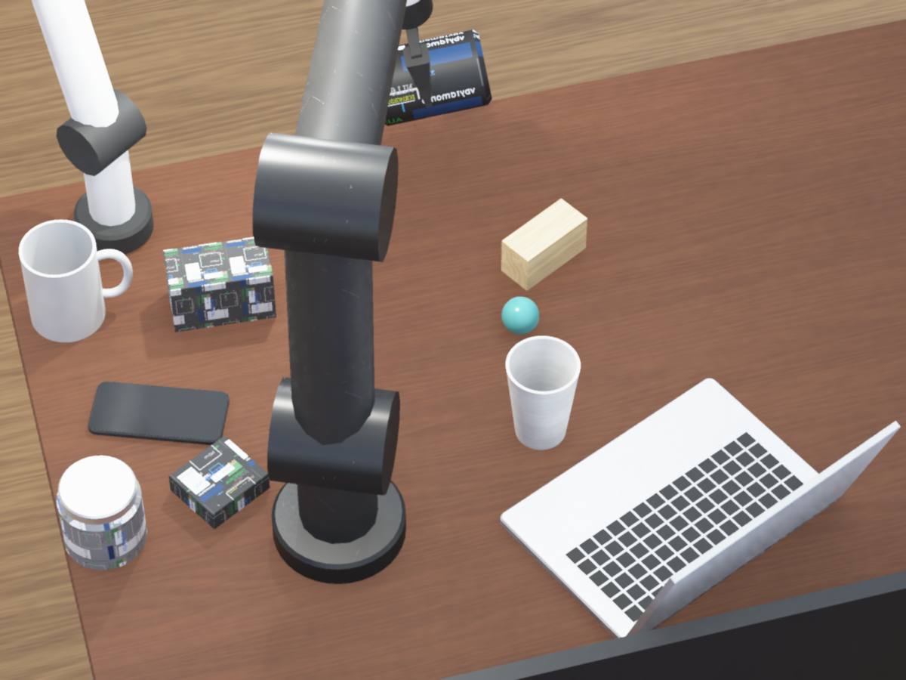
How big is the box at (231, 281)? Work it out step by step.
True size ~ 11.8 cm
Edges: (169, 291), (272, 276)
Size in the image = sqrt((272 - 169)**2 + (291 - 276)**2) = 104 px
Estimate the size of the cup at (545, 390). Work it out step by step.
True size ~ 12.7 cm
Edges: (538, 336), (554, 446)
Size in the image = sqrt((554 - 538)**2 + (446 - 336)**2) = 111 px
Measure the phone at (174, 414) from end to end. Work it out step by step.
True size ~ 15.0 cm
Edges: (92, 407), (225, 419)
Size in the image = sqrt((225 - 92)**2 + (419 - 407)**2) = 134 px
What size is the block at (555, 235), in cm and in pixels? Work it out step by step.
True size ~ 11.3 cm
Edges: (504, 273), (583, 215)
Size in the image = sqrt((583 - 504)**2 + (273 - 215)**2) = 98 px
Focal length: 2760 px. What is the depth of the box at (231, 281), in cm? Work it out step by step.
Distance = focal length * true size / size in the image = 2760 * 11.8 / 104 = 313.2 cm
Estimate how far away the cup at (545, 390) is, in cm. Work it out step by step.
Distance = focal length * true size / size in the image = 2760 * 12.7 / 111 = 315.8 cm
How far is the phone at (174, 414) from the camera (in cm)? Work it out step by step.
Distance = focal length * true size / size in the image = 2760 * 15.0 / 134 = 309.0 cm
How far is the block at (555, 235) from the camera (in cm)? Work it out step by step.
Distance = focal length * true size / size in the image = 2760 * 11.3 / 98 = 318.2 cm
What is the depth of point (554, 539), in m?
2.961
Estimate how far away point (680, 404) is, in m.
3.078
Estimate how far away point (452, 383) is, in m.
3.112
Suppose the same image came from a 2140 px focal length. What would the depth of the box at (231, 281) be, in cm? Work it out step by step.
Distance = focal length * true size / size in the image = 2140 * 11.8 / 104 = 242.8 cm
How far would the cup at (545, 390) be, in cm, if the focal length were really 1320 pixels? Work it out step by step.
Distance = focal length * true size / size in the image = 1320 * 12.7 / 111 = 151.0 cm
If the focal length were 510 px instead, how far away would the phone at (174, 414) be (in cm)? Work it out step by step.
Distance = focal length * true size / size in the image = 510 * 15.0 / 134 = 57.1 cm
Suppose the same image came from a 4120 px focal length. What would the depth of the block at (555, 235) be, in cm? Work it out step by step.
Distance = focal length * true size / size in the image = 4120 * 11.3 / 98 = 475.1 cm
